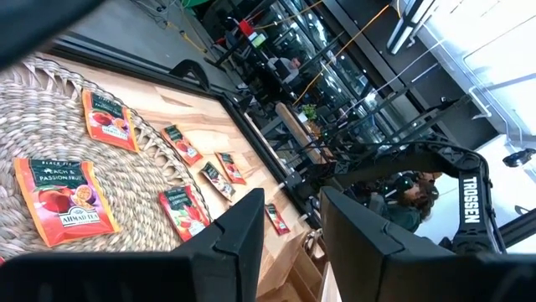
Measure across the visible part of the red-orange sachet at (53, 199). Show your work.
Real span: about 6.1 cm
Edge pixels: (29, 210), (96, 182)
Span in pixels = sqrt((96 - 29)^2 + (210 - 182)^2) = 73 px
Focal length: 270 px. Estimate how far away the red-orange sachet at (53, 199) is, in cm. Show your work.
Depth = focal length * real span / span in pixels = 270 * 6.1 / 73 = 22.6 cm
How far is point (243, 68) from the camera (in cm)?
375.6
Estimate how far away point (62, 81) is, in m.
0.309
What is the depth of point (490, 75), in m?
3.168
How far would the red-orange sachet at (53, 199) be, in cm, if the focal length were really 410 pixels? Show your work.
Depth = focal length * real span / span in pixels = 410 * 6.1 / 73 = 34.3 cm
